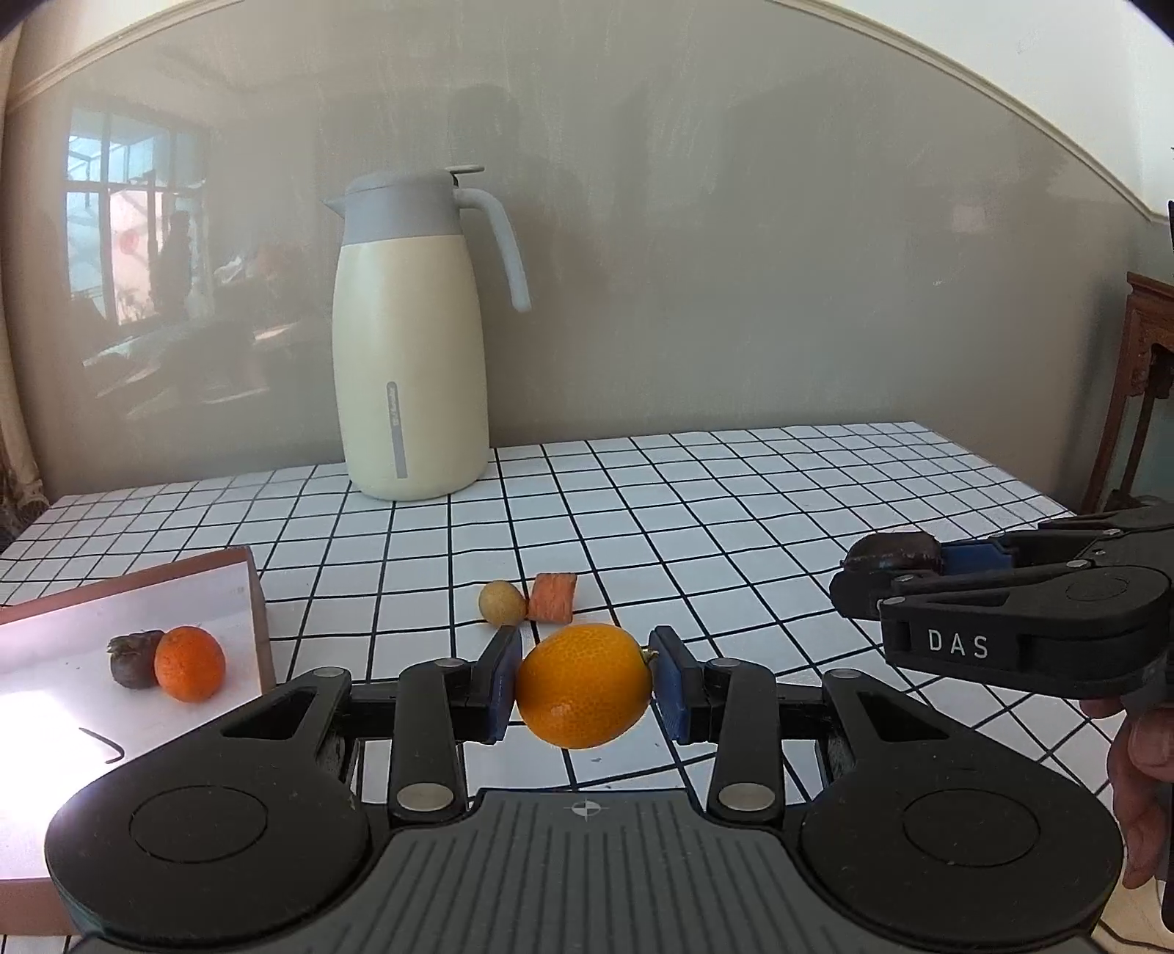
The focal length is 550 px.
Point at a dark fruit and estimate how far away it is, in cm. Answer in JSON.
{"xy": [134, 659], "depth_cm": 21.8}
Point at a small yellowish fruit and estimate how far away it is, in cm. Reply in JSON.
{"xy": [501, 602], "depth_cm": 29.5}
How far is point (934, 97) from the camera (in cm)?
48.0
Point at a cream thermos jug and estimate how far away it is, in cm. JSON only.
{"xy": [408, 353], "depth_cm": 39.0}
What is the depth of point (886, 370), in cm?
64.6
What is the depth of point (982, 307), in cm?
63.7
